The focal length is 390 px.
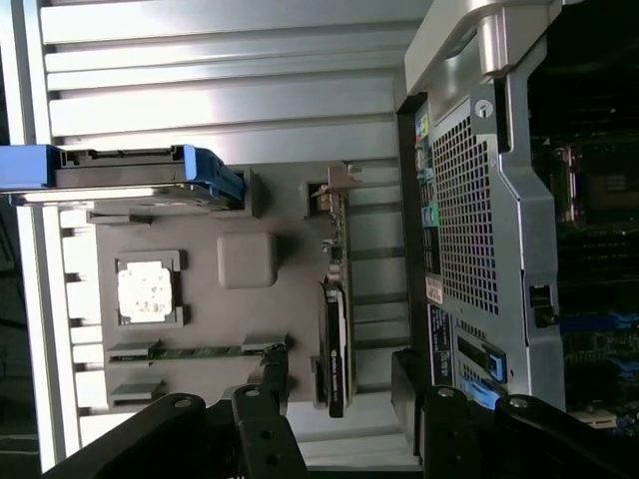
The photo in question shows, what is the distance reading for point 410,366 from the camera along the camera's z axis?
13.0 cm

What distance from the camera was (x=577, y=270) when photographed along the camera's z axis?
32.7 centimetres

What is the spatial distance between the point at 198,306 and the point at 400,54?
0.282 m

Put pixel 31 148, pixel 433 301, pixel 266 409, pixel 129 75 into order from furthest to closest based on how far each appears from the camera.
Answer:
1. pixel 129 75
2. pixel 433 301
3. pixel 31 148
4. pixel 266 409

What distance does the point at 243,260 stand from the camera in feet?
0.653

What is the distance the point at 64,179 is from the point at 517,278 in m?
0.220

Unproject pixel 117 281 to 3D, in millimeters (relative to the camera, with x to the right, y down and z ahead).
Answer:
(-172, 32, 334)

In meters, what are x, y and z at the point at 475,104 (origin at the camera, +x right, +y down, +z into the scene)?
(0.077, -0.069, 0.191)

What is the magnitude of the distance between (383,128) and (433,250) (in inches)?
4.63

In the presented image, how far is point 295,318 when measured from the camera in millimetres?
343

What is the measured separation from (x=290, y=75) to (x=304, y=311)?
20.7 cm

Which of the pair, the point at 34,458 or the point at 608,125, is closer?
the point at 608,125

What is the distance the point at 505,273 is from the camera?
7.63 inches

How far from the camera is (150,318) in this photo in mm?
325

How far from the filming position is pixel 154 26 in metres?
0.340

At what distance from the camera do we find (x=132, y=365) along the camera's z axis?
0.313 m

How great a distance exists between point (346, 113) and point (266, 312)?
0.616 ft

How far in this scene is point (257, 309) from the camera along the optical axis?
0.342 m

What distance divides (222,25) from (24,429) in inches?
55.73

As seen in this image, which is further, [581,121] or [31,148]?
[581,121]

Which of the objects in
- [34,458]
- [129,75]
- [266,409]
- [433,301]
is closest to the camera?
[266,409]

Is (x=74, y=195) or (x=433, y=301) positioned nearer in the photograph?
(x=74, y=195)

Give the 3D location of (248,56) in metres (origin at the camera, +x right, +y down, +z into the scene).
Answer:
(-0.061, -0.164, 0.341)
